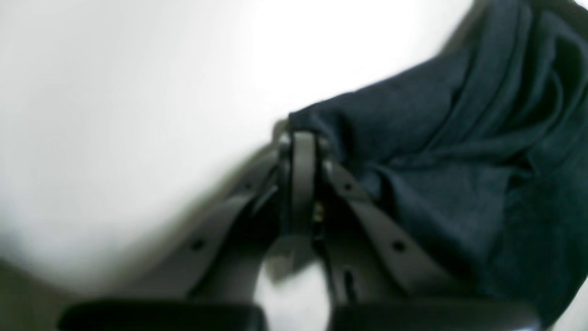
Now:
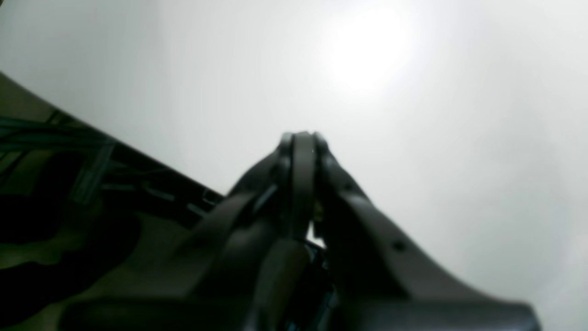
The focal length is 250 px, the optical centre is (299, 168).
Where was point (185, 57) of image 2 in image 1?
[19, 78]
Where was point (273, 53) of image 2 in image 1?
[188, 85]
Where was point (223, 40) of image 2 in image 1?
[94, 53]
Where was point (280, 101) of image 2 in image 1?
[198, 162]
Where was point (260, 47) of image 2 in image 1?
[165, 72]
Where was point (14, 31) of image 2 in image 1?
out of view
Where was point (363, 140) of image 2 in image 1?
hidden
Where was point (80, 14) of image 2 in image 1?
out of view
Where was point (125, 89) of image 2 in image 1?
out of view
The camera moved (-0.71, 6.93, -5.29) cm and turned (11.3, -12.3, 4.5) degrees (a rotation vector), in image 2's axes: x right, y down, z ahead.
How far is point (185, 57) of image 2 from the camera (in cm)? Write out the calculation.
Same point in image 1: (19, 78)
Lens distortion: too large to triangulate
Depth by eye ≈ 16.9 cm
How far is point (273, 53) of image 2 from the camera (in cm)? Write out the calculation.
Same point in image 1: (188, 85)
Lens distortion: small
Corrected for the turn = (188, 85) rotated by (-11.3, 12.3, -4.5) degrees = (247, 147)
Parallax in y = 147 − 53 = 94 px
Pixels from centre = 147 − 168 = -21 px
Depth = (focal length × move down − pixels from centre × move ahead) / parallax = (250 × 6.93 − (-21) × (-5.29)) / 94 = (1732.5 − 111.09) / 94 = 1621.41 / 94 = 17.2 cm
